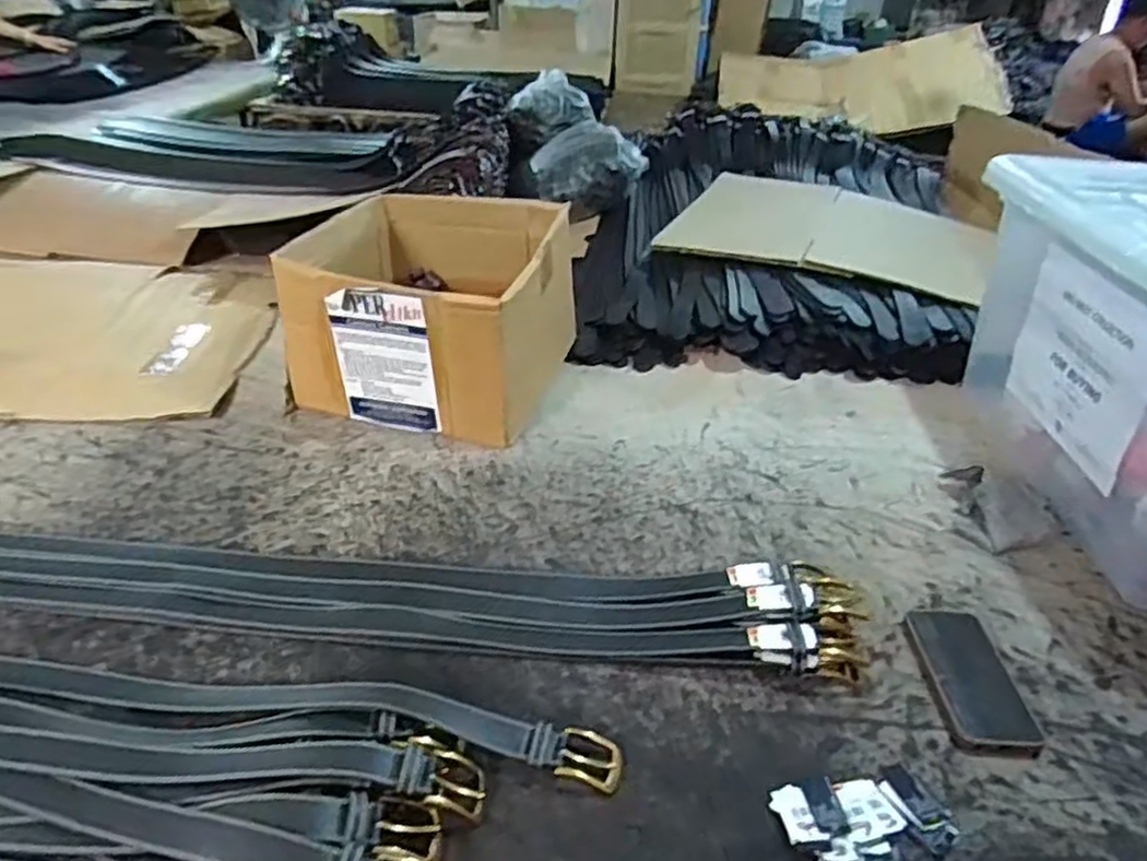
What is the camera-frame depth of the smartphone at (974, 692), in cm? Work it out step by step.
Opposite edges: (927, 610), (1009, 755)
Physical size across the line of sight ≈ 16.6 cm
Size in the image = √((1009 - 927)² + (755 - 610)²) = 167 px
Focal length ≈ 790 px
Distance = focal length · physical size / size in the image = 790 · 16.6 / 167 = 78.5 cm
